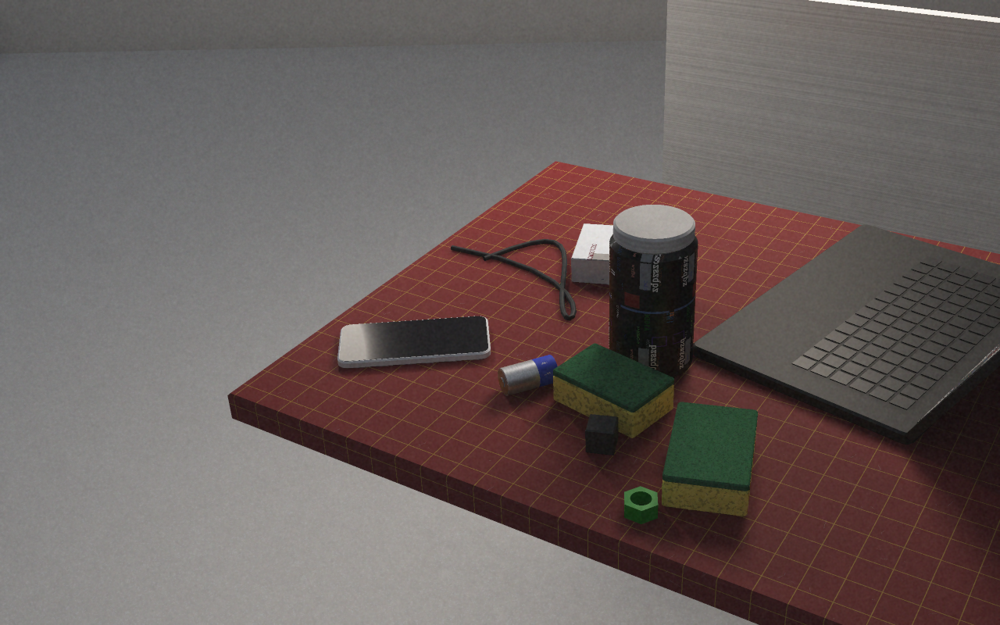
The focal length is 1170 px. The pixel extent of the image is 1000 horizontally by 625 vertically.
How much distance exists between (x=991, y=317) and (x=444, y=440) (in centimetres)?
53.5

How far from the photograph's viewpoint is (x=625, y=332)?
104.1 centimetres

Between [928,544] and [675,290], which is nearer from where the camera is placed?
[928,544]

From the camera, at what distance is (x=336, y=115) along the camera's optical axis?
4.200 m

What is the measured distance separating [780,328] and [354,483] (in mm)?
1443

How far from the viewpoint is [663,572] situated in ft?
2.859

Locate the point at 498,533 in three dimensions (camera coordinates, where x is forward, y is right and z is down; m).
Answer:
(2.243, -0.004, 0.425)

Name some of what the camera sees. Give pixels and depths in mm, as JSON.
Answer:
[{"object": "phone", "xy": [414, 342], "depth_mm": 1125}]

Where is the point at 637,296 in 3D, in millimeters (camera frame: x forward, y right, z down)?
(1015, 120, -14)

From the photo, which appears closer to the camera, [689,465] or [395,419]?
[689,465]

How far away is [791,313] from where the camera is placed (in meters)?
1.132

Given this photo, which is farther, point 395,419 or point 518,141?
point 518,141

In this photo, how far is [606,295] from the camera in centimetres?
120.2

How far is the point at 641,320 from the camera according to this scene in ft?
3.364

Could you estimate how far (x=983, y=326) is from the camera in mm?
1095

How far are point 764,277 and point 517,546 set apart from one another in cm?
112.8

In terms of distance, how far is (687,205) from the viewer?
137.6 cm

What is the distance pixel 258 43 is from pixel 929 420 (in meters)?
4.357
